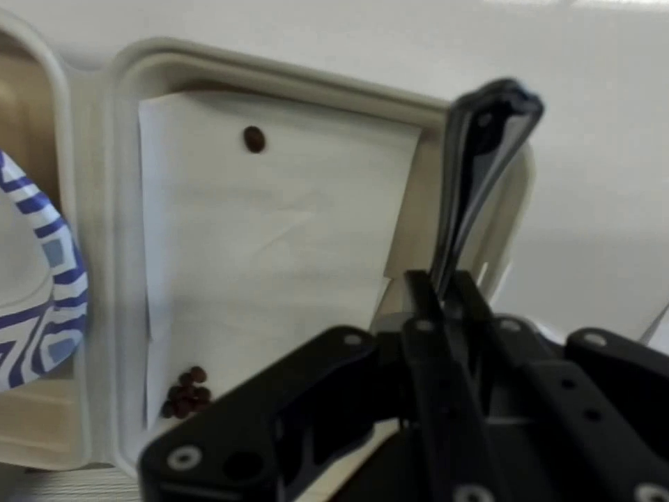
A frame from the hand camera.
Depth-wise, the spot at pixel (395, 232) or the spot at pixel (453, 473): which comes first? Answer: the spot at pixel (453, 473)
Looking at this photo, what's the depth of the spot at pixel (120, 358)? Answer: roughly 276 mm
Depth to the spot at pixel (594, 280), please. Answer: roughly 269 mm
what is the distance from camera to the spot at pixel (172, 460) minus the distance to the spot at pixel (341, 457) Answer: roughly -33 mm
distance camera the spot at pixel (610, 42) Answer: roughly 206 mm
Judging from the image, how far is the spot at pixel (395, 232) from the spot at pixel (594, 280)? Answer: roughly 112 mm
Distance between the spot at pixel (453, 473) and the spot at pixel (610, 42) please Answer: roughly 201 mm
